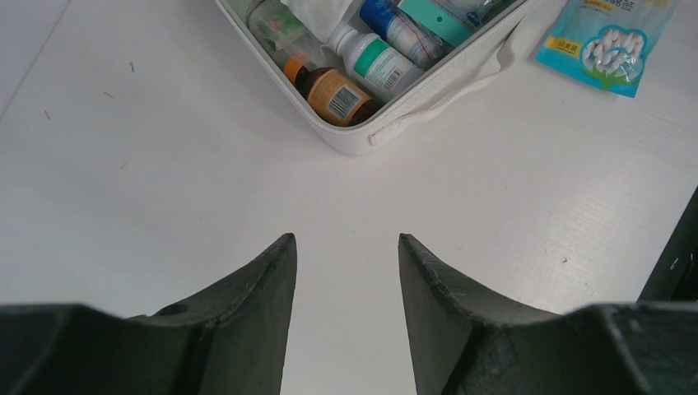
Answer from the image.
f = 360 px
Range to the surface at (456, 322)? That's 67 millimeters.
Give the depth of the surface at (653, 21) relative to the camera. The depth is 328 millimeters.
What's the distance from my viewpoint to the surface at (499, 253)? Approximately 338 millimeters.
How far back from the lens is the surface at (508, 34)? Its depth is about 304 millimeters.
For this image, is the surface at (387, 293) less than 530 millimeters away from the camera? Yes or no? Yes.
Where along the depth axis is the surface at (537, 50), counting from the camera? Looks like 351 millimeters.
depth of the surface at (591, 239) 329 millimeters or so.
